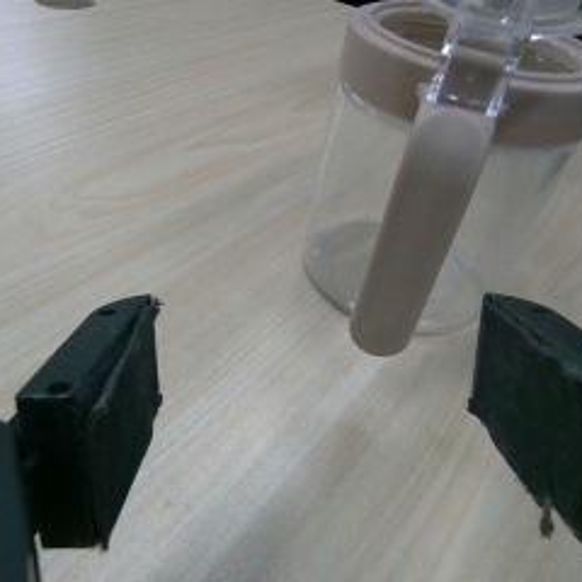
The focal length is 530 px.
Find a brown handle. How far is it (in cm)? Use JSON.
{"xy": [452, 129], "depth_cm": 11.4}
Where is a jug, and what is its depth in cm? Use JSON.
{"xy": [474, 88], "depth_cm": 11.6}
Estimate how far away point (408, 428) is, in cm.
16.0
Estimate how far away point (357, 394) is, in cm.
16.8
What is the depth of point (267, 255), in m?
0.215
